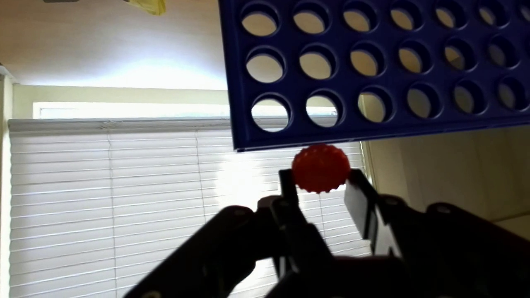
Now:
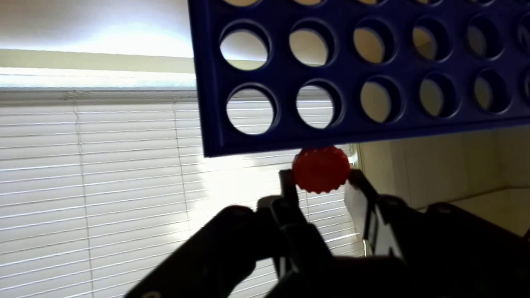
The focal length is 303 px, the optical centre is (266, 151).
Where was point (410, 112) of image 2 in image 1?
[400, 113]
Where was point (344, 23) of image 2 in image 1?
[343, 46]
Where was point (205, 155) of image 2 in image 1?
[234, 148]
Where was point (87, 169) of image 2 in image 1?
[116, 191]
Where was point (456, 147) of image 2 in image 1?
[472, 171]
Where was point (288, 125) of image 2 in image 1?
[301, 125]
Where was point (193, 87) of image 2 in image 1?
[213, 115]
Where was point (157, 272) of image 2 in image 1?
on the gripper
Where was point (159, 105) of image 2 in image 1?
[182, 133]
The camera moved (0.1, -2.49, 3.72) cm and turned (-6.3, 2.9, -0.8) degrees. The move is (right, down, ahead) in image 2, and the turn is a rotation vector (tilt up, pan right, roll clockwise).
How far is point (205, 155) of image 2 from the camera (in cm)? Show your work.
Match in image 1: (234, 148)
Lens distortion: small
With the camera's turn undone = (234, 148) rotated by (6.3, -2.9, 0.8) degrees = (218, 114)
Parallax in y = 114 - 155 = -41 px
Pixels from centre = 114 - 151 = -37 px
Depth = (focal length * move down - pixels from centre * move ahead) / parallax = (303 * (-2.49) - (-37) * 3.72) / (-41) = (-754.47 - (-137.64)) / (-41) = -616.83 / (-41) = 15.0 cm
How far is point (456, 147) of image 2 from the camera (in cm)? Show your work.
Match in image 1: (472, 171)
Lens distortion: small
With the camera's turn undone = (472, 171) rotated by (6.3, -2.9, 0.8) degrees = (450, 140)
Parallax in y = 140 - 147 = -7 px, too small to triangulate
Depth: about 100.8 cm
